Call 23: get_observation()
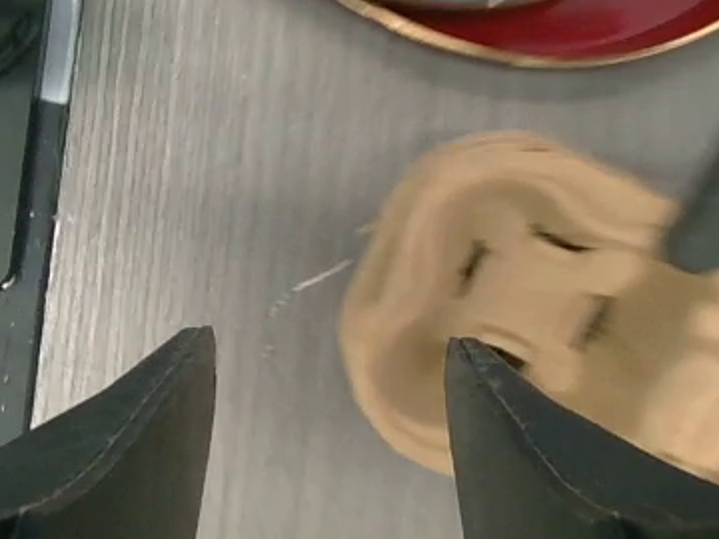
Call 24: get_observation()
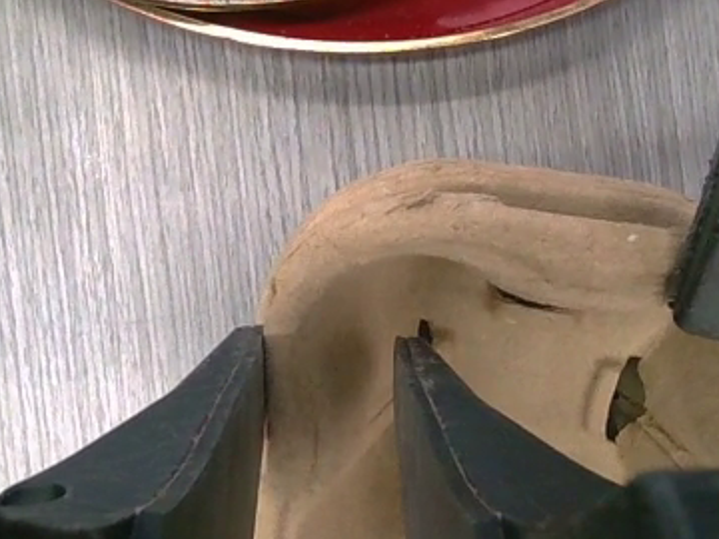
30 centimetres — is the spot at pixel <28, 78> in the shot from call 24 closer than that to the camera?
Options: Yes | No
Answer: Yes
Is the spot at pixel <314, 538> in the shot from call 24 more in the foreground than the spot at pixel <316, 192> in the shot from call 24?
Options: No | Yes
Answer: Yes
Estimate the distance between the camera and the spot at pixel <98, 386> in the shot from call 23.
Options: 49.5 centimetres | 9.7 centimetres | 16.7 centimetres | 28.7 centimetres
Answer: 28.7 centimetres
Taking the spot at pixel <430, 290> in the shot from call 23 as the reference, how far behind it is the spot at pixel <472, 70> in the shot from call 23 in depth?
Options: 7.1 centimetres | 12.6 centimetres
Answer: 7.1 centimetres
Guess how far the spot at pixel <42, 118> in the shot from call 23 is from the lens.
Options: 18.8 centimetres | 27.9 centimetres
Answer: 27.9 centimetres
